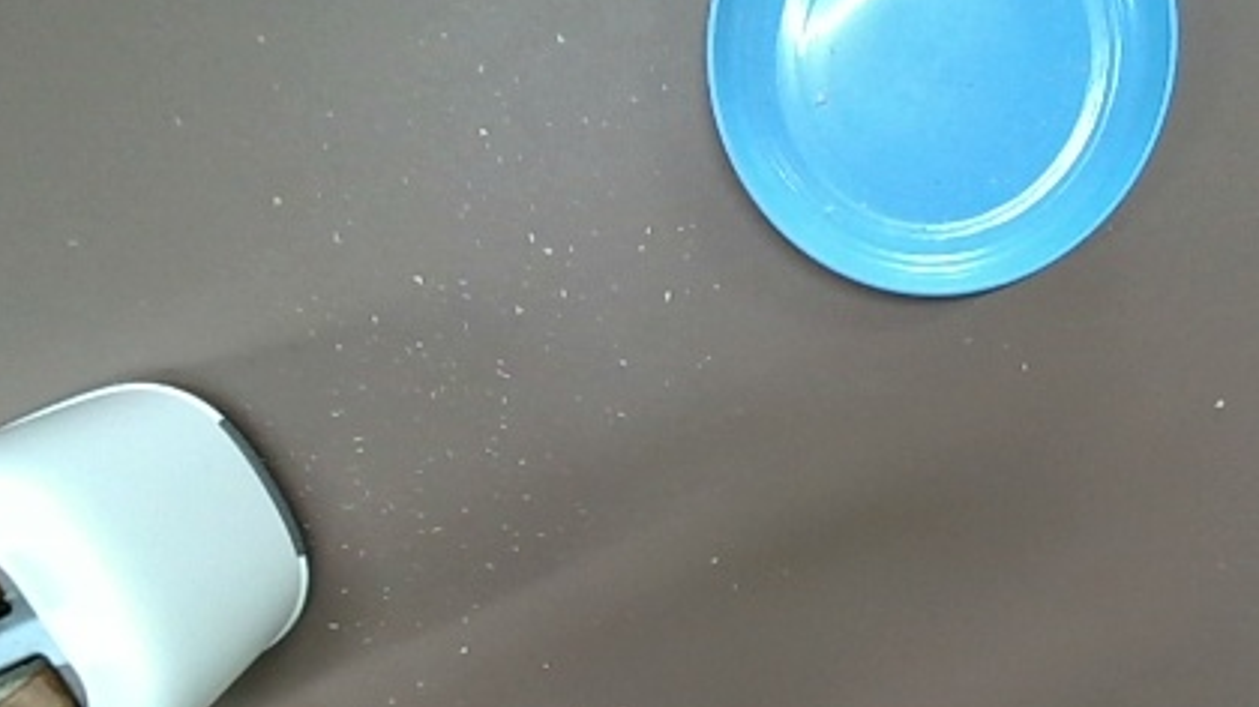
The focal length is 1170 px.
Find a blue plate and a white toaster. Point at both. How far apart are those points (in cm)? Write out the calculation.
Blue plate: pixel (939, 37), depth ≈ 49.9 cm
White toaster: pixel (130, 546), depth ≈ 40.2 cm
Difference across the image ≈ 36.8 cm
Depth difference = 49.9 − 40.2 = 9.7 cm
Straight-line distance = √(difference across the image² + depth difference²) = √(36.8² + 9.7²) = 38.1 cm
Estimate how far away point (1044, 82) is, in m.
0.505
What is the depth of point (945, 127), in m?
0.509
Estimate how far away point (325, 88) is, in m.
0.493
